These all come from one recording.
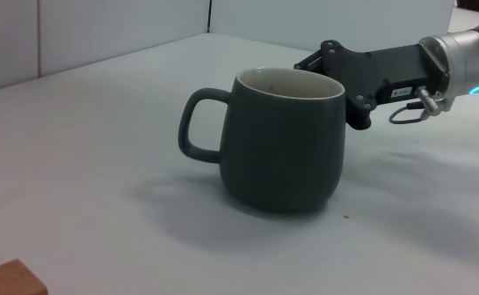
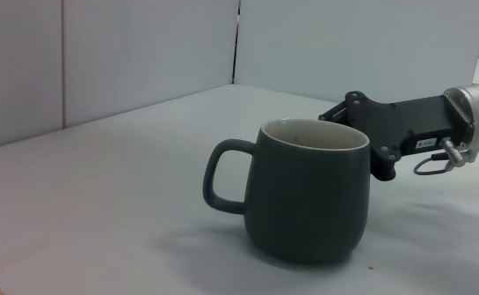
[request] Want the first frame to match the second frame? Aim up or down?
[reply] Up.
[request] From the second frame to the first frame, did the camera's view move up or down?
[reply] Down.
